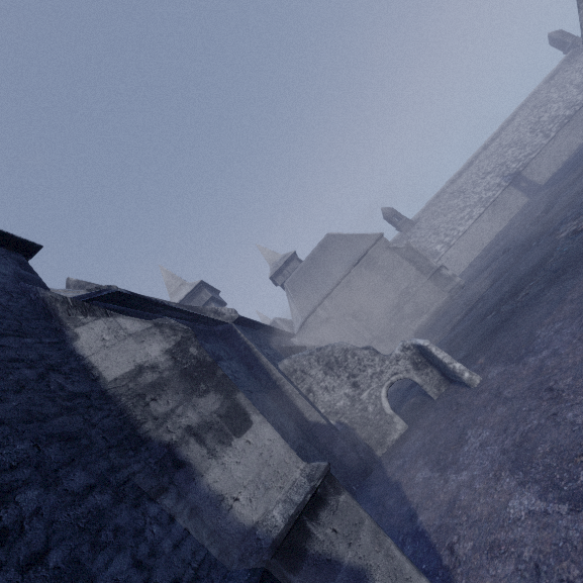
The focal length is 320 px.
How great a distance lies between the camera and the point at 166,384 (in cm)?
404

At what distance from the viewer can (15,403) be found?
2.67 meters

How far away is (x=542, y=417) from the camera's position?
5.64 m

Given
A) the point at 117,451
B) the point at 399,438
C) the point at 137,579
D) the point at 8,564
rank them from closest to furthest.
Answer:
the point at 8,564 → the point at 137,579 → the point at 117,451 → the point at 399,438

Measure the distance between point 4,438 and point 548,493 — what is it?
605 cm

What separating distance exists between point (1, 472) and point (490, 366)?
10374 mm

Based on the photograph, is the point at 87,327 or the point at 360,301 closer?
the point at 87,327

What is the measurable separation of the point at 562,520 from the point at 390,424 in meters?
7.45

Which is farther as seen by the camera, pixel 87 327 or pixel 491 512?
pixel 491 512

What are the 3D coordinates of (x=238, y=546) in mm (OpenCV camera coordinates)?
(-520, 2516, 3235)

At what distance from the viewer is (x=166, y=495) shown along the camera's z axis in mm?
3126

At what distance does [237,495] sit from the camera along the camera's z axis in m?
3.54

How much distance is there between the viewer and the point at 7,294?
3.75 metres

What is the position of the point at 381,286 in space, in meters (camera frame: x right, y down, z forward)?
(7.57, -0.43, 27.28)

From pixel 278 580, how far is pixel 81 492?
1.91 metres

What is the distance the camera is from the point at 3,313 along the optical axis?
11.3 feet

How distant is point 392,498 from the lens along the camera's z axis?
26.1ft

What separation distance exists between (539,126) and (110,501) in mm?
54538

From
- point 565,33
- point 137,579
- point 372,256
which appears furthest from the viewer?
point 565,33

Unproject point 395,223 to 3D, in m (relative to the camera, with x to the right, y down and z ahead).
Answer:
(14.36, -9.35, 44.59)

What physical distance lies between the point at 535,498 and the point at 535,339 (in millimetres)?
4904

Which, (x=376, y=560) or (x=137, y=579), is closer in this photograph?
(x=137, y=579)

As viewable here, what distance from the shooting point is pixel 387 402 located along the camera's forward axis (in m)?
11.2
